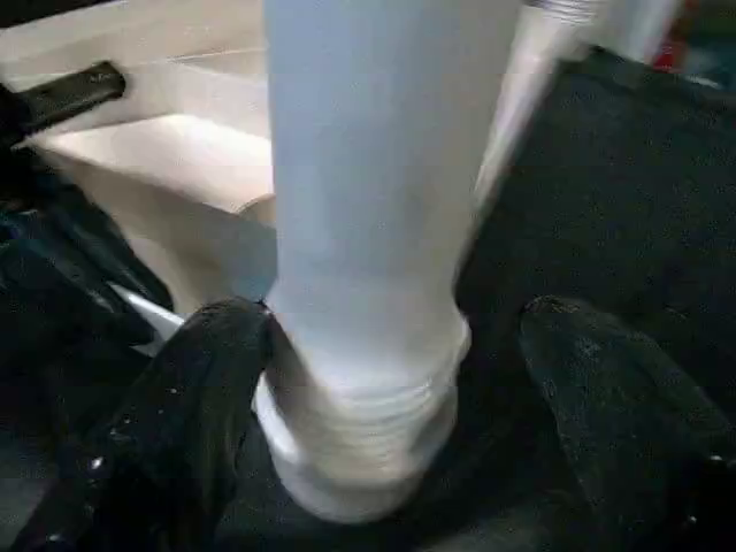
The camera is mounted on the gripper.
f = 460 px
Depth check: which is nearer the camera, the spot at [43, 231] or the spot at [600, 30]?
The spot at [43, 231].

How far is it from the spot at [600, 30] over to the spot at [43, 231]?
52.1 cm.

